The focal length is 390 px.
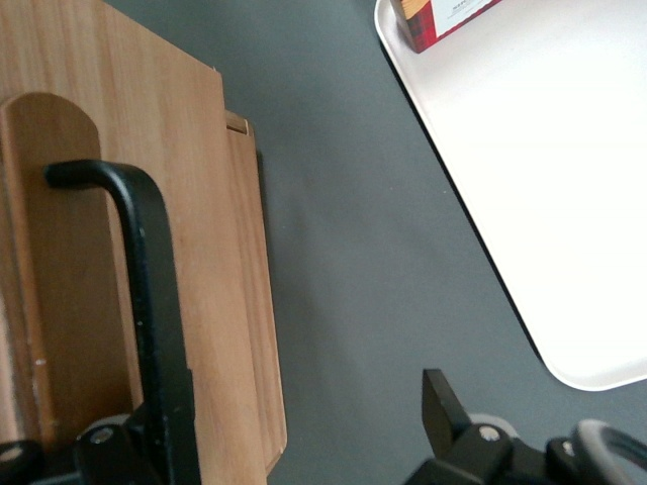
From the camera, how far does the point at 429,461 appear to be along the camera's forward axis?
0.079m

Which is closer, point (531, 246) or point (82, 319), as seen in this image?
point (82, 319)

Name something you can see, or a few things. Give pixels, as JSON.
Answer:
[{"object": "black wire handle", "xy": [152, 303]}]

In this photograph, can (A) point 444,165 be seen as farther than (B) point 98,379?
Yes

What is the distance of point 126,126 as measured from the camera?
0.161 m

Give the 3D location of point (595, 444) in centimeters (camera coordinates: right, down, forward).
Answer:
(6.1, 4.6, 8.9)

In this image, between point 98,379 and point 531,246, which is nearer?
point 98,379

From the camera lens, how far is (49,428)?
0.110m

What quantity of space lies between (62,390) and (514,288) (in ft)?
1.054

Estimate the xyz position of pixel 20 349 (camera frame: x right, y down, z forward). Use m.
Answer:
(-0.087, 0.030, 0.108)

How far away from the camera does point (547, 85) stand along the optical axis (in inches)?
12.13

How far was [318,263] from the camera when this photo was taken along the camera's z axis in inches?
15.18

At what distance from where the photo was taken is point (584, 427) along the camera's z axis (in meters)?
0.095

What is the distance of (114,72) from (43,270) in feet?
0.292

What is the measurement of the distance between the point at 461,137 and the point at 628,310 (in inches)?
7.56

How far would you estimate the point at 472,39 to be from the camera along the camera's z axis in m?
0.321

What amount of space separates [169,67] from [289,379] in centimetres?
32.0

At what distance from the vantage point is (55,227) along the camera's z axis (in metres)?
0.121
